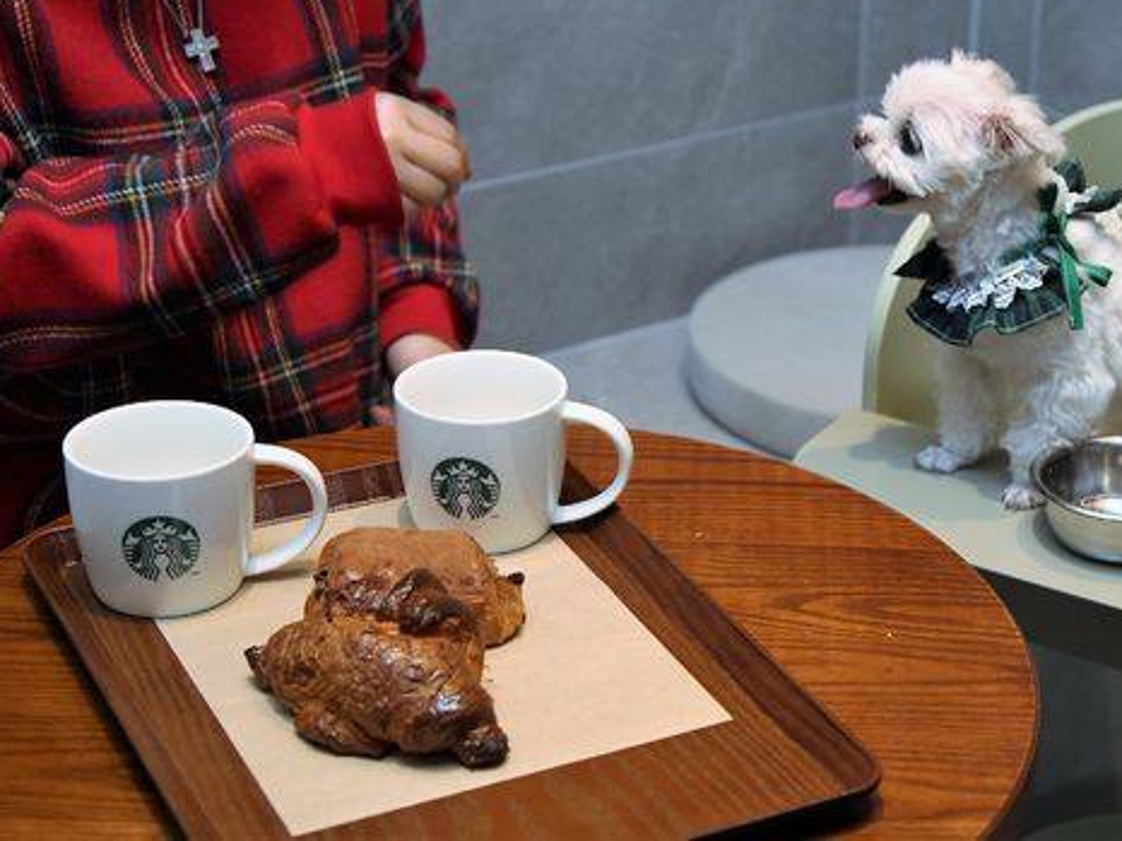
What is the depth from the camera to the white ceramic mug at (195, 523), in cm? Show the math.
Edge pixels: (68, 509), (328, 509)
Physical size across the line of sight ~ 11.3 cm
Apparent size = 328 - 68 = 260 px
Focal length ~ 1820 px
Depth = focal length * physical size / apparent size = 1820 * 11.3 / 260 = 79.1 cm
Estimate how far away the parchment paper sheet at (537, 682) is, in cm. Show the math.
Edge pixels: (157, 625), (730, 718)
Physical size across the line of sight ~ 23.6 cm
Apparent size = sqrt((730 - 157)**2 + (718 - 625)**2) = 580 px
Depth = focal length * physical size / apparent size = 1820 * 23.6 / 580 = 74.1 cm
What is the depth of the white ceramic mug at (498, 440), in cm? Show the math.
Edge pixels: (396, 452), (634, 452)
Physical size across the line of sight ~ 11.2 cm
Apparent size = 634 - 396 = 238 px
Depth = focal length * physical size / apparent size = 1820 * 11.2 / 238 = 85.6 cm
